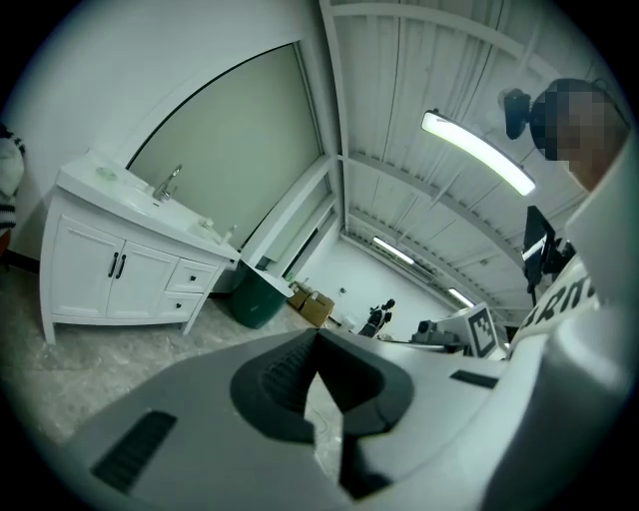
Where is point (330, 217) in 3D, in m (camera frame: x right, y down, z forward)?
(0.335, -1.022, 3.911)

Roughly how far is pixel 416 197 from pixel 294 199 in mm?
1955

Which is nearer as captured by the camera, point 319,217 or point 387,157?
point 387,157

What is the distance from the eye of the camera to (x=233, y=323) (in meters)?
1.424

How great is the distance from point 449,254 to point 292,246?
337.8cm

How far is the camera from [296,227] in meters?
2.764

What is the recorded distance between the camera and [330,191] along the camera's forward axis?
305.2 centimetres

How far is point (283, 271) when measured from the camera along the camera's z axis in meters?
2.864

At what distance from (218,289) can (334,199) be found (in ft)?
8.828

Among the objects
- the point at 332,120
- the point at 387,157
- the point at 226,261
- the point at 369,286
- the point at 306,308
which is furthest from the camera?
the point at 369,286

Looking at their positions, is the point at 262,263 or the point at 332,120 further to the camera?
the point at 262,263

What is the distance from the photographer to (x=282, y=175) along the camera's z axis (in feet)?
5.764

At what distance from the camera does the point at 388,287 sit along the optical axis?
453.6 centimetres

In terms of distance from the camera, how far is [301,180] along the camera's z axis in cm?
204.0

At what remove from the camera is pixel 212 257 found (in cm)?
80.8

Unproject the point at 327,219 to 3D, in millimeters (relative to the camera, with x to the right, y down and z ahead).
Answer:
(255, -964, 3901)

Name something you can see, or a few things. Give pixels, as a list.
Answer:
- cabinet [118, 276]

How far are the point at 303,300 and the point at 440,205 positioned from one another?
125.19 inches
